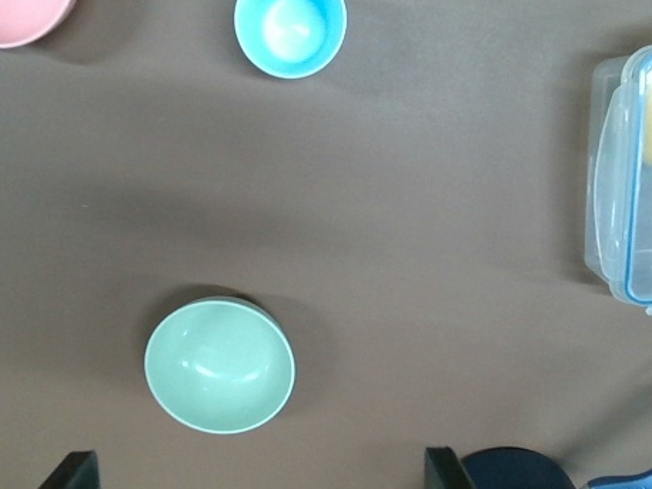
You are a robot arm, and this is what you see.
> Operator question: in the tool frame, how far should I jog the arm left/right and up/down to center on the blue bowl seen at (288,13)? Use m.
right by 0.005; up by 0.220
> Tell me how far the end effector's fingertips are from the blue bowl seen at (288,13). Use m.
0.379
